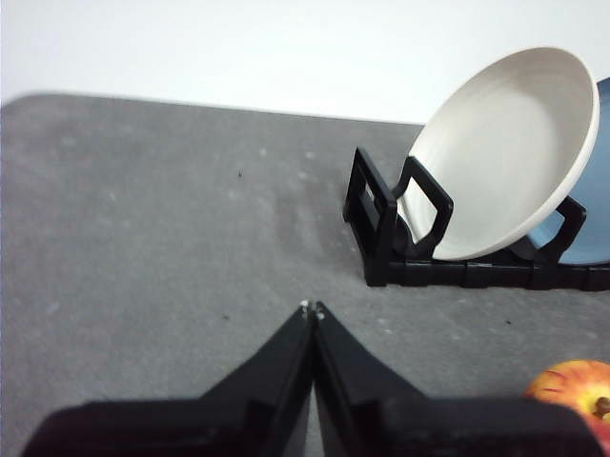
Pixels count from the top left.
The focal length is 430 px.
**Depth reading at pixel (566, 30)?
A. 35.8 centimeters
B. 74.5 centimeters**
B

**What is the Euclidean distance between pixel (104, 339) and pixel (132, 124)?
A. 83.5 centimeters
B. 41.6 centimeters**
B

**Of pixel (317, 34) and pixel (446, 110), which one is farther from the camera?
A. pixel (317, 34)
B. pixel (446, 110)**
A

